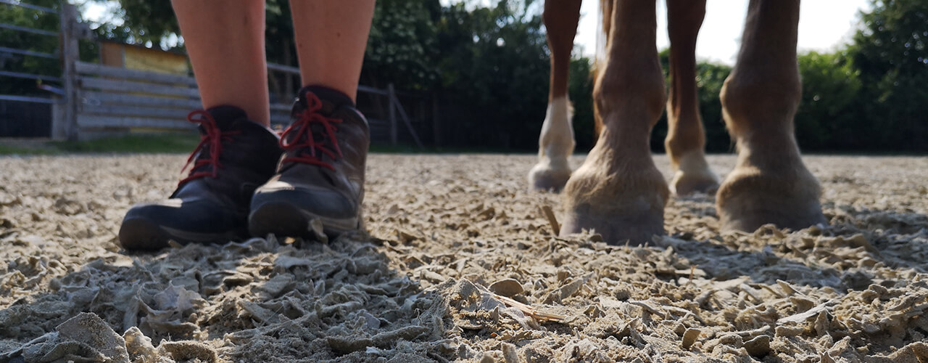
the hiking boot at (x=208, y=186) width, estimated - 0.089 metres.
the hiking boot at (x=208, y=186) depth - 0.739 metres.
